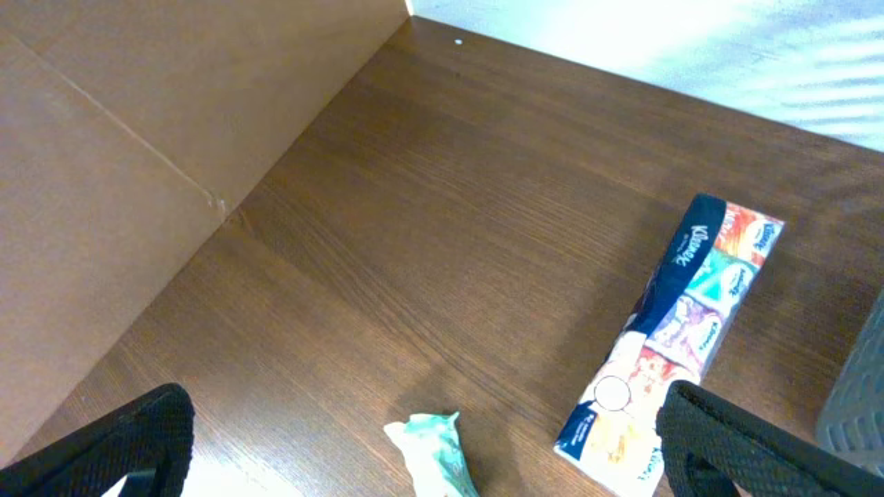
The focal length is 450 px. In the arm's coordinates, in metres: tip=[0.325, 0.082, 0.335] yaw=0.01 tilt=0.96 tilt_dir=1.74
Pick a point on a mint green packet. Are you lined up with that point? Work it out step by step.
Mint green packet: pixel (424, 436)
Spot straight below the gripper: (523, 466)
Error right in the image ≈ -0.079 m
Error up in the image ≈ 0.021 m
Image right, in the arm's axes = (cos(yaw), sin(yaw)) = (cos(0.01), sin(0.01)) = (1.000, 0.010)
Image up, in the arm's axes = (-sin(yaw), cos(yaw)) = (-0.010, 1.000)
Move = error right × image right + error up × image up = -0.079 × (1.000, 0.010) + 0.021 × (-0.010, 1.000) = (-0.079, 0.020) m
Target = tip + move = (0.325, 0.082) + (-0.079, 0.020) = (0.246, 0.102) m
Length of the move = √((-0.079)² + 0.020²) = 0.081 m
Lined up (within 0.02 m)? 0.081 ≥ 0.02, so no
